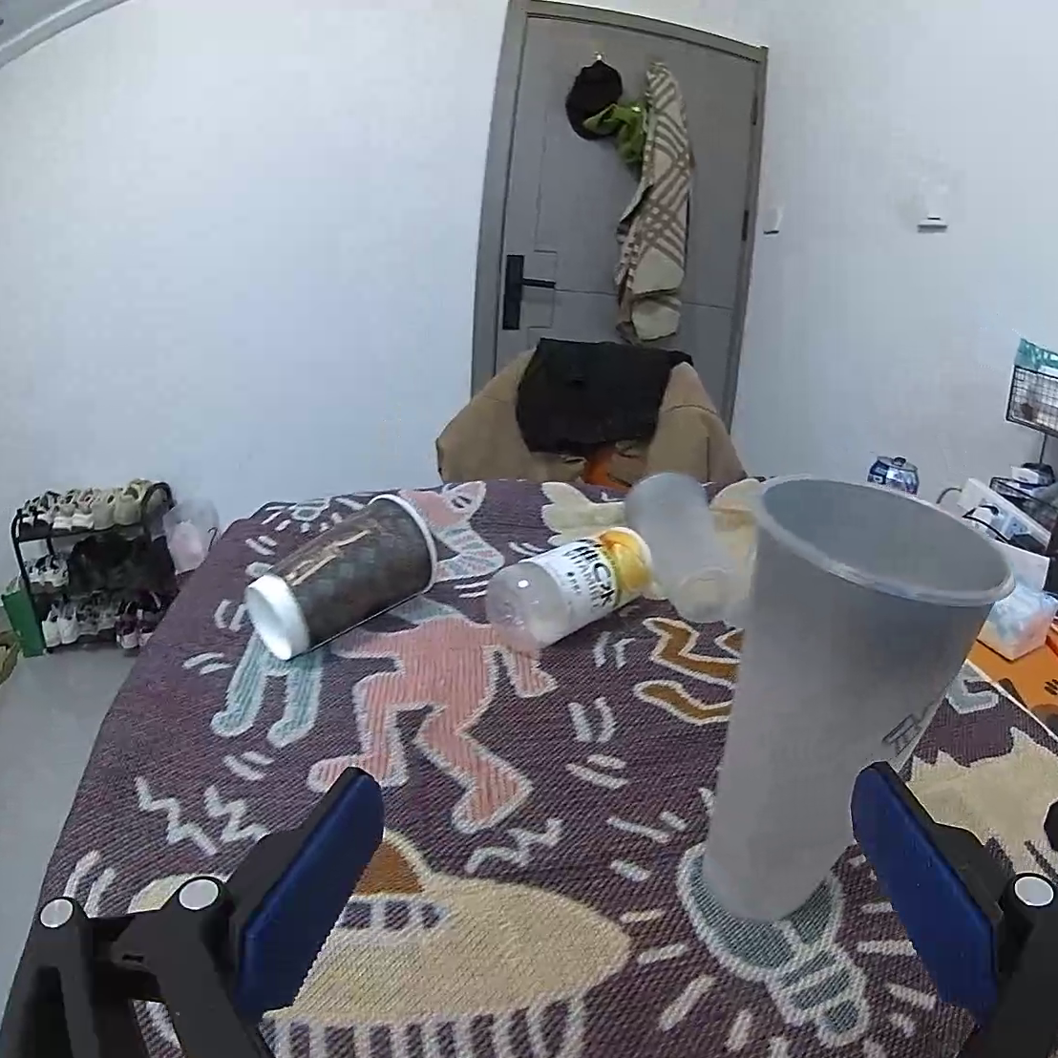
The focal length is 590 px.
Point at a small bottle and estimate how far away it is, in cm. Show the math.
Pixel: (548, 595)
Edge pixels: (551, 550), (588, 624)
Apparent span = √((588 - 551)² + (624 - 550)²) = 83 px
Actual span ≈ 5.9 cm
Depth = focal length × actual span / apparent span = 590 × 5.9 / 83 = 41.9 cm
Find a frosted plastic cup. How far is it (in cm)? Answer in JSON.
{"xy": [872, 591], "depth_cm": 13.5}
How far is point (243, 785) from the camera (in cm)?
27.1
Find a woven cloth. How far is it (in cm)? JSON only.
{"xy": [532, 1030], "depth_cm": 18.5}
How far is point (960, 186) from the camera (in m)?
0.861
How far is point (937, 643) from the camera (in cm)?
14.1
